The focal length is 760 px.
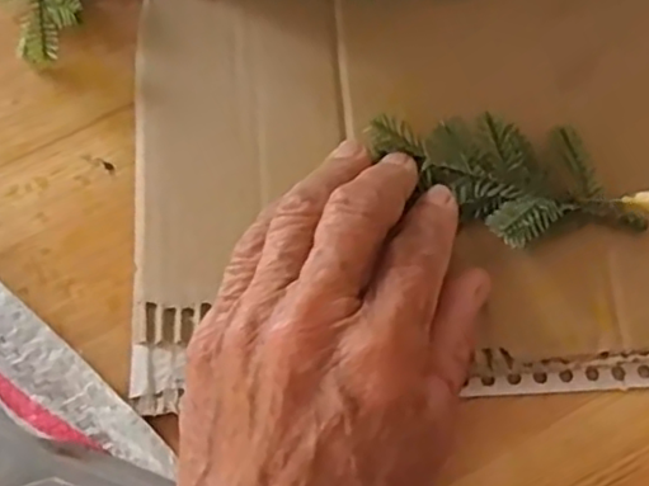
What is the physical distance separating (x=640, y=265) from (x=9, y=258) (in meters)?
0.218

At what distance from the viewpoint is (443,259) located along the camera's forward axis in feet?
0.735

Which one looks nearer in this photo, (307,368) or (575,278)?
(307,368)

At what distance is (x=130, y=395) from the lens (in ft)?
0.813

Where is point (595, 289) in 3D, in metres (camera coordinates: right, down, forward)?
(0.090, 0.016, 0.247)

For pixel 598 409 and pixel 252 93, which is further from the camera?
pixel 252 93

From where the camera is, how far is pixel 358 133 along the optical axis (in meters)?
0.270

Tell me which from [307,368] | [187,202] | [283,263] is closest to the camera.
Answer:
[307,368]

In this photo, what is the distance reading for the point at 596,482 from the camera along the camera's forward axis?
0.232 meters

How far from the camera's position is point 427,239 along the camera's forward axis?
0.226 m

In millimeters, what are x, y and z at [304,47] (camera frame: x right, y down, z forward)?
(-8, -74, 286)

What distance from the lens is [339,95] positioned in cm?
27.7

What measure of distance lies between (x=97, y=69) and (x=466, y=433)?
0.194 m

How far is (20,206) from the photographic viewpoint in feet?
0.915

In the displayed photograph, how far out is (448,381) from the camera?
0.222 metres

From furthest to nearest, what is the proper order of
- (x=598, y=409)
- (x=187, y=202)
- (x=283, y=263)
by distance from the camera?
1. (x=187, y=202)
2. (x=598, y=409)
3. (x=283, y=263)

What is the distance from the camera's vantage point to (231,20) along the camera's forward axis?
0.952ft

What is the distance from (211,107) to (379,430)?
143mm

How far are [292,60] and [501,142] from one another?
3.39 inches

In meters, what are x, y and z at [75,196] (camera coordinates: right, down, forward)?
(-0.090, -0.017, 0.279)

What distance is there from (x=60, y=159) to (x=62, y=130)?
0.012m

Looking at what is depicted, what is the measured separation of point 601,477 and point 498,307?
0.202ft

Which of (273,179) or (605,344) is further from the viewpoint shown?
(273,179)
